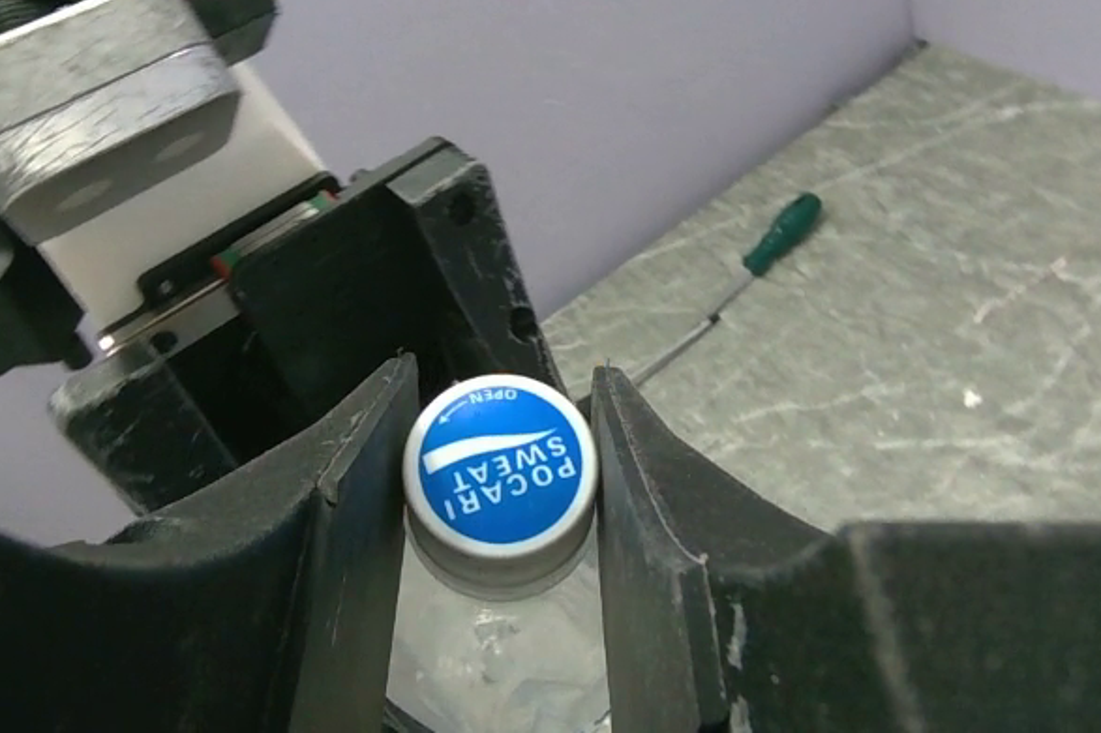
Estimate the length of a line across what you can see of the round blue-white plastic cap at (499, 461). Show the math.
Actual span ~ 3.2 cm
Endpoints: (499, 375), (499, 598)
Span in pixels = 598 - 375 = 223 px
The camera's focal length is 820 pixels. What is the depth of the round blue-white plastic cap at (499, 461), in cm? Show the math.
Distance = focal length * actual span / span in pixels = 820 * 3.2 / 223 = 11.8 cm
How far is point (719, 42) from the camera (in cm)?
74.5
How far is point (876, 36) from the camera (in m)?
0.809
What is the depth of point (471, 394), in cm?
12.3
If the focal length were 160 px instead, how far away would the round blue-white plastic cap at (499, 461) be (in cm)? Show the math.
Distance = focal length * actual span / span in pixels = 160 * 3.2 / 223 = 2.3 cm
